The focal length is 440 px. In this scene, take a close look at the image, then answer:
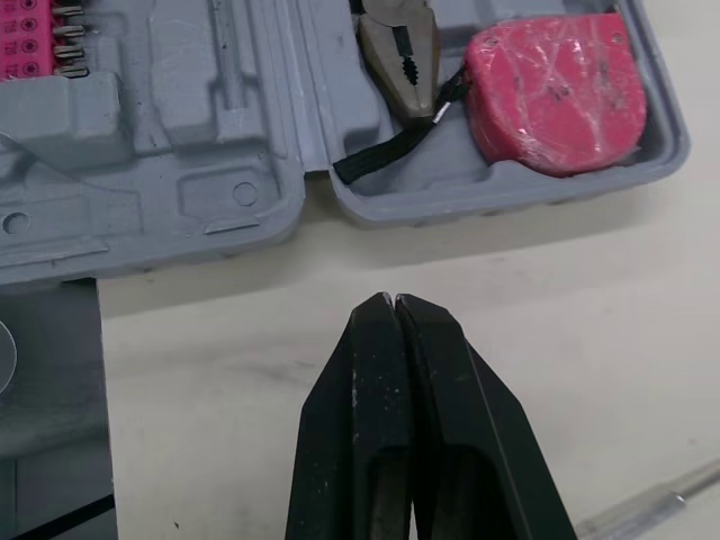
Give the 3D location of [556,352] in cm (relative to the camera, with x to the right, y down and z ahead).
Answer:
(6.4, 2.6, 14.2)

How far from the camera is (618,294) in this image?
0.482 feet

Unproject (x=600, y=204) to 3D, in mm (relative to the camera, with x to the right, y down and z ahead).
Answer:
(84, -24, 153)

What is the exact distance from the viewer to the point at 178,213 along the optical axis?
0.452 ft

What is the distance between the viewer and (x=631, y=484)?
13.5 cm

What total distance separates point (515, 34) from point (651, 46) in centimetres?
4.8

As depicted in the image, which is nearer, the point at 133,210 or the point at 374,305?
the point at 374,305

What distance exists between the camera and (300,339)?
0.452 feet

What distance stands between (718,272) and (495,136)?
0.305ft

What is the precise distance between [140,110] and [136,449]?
0.10 m

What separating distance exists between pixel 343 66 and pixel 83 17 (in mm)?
90

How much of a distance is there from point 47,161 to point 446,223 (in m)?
0.13

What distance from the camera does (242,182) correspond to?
141mm

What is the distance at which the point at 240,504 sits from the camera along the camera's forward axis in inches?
5.02

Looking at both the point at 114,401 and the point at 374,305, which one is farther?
the point at 114,401

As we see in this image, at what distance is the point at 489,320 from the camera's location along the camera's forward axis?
0.14 m

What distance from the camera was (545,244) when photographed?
149 millimetres

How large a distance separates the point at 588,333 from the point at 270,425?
0.349ft

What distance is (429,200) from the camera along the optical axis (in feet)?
0.44

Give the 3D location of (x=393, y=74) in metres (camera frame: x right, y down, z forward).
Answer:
(0.011, -0.066, 0.144)
